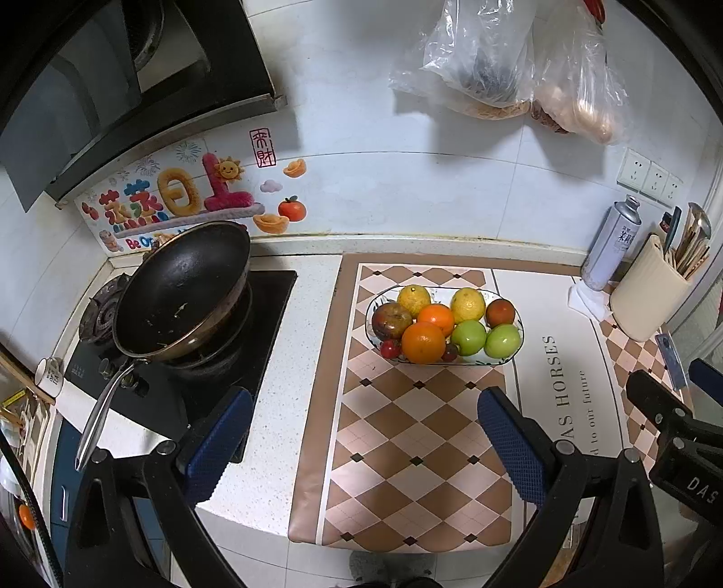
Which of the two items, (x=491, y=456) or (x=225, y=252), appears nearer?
(x=491, y=456)

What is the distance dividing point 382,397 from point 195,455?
0.366m

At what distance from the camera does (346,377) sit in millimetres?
434

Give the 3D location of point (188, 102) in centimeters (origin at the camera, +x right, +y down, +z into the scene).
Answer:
(-27.5, -32.1, 28.0)

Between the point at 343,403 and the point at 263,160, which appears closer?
the point at 343,403

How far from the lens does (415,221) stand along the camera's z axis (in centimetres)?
55.4

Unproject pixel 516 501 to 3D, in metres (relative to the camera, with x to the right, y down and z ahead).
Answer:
(0.220, 0.279, 0.279)

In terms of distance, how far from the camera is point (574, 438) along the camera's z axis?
0.318 metres

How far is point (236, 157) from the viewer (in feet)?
1.485

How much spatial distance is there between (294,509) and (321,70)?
0.663 metres

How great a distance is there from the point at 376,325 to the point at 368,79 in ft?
1.312

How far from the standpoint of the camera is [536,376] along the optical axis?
15.73 inches

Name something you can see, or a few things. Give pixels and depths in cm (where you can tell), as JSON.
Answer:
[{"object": "brownish apple", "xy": [391, 320], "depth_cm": 41.8}, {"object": "red fruit", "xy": [499, 312], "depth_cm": 42.3}, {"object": "oval glass fruit plate", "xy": [483, 359]}, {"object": "black wok", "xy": [180, 294], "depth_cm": 49.0}]

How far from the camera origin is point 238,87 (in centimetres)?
27.2

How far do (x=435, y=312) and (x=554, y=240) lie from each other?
390 mm

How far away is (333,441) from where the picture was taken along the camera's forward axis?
370 millimetres

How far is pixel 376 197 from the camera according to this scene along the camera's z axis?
1.693ft
